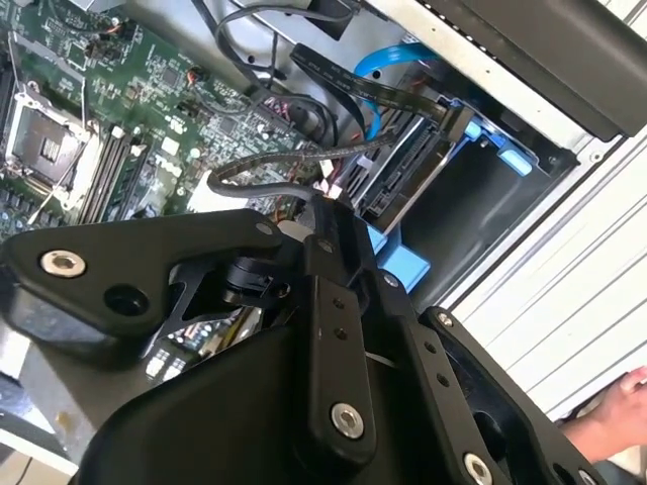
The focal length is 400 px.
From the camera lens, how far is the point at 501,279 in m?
0.387

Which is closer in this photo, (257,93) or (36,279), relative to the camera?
(36,279)

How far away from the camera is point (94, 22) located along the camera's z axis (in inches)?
12.39

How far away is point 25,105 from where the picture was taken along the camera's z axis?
13.71 inches

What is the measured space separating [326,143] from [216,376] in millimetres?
287

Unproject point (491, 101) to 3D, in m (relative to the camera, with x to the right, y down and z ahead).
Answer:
(0.078, -0.064, 0.184)

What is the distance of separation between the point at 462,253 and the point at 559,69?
0.353 ft

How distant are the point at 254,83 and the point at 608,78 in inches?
9.27

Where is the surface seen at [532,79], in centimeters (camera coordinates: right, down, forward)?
(8.6, -6.6, 16.3)

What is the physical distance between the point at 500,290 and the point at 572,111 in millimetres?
258

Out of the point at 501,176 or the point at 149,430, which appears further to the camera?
the point at 501,176

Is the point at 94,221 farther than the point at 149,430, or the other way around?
the point at 94,221

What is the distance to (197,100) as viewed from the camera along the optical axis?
0.332m

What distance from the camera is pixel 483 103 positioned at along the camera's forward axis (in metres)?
0.184

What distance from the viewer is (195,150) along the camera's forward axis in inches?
13.48

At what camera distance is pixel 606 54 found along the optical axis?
0.517 feet

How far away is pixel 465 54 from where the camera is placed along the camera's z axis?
0.533 ft

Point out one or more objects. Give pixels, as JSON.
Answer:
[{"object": "flat black wire", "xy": [370, 89]}, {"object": "thin black disk wire", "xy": [260, 190]}]
